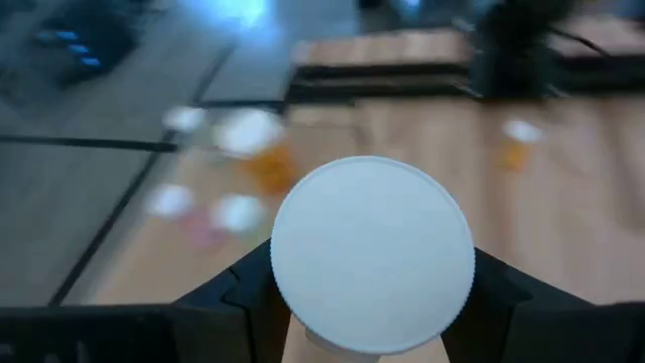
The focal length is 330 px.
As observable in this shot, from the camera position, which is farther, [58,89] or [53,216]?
[58,89]

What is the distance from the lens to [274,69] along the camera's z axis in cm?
218.1

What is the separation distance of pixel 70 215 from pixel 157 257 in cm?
207.6

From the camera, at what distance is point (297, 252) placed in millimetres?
70

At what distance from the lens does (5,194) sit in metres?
2.155

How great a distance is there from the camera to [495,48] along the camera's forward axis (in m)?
0.450

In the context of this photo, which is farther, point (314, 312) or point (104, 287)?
point (104, 287)

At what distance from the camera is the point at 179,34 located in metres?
2.839

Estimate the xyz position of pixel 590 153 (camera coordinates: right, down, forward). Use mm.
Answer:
(324, -38, 396)

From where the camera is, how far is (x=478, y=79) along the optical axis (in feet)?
1.586

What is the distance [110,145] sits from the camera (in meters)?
2.175

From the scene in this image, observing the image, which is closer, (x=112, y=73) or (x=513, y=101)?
(x=513, y=101)

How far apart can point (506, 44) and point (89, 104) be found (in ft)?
9.970

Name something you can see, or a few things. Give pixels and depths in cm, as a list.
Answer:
- white cap (373, 255): 6.8 cm

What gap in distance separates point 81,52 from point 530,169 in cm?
333.6

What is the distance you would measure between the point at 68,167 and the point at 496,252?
262.2cm

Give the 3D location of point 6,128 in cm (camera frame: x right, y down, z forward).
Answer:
(-264.5, -46.2, 268.0)

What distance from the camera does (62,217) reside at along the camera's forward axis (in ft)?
6.151
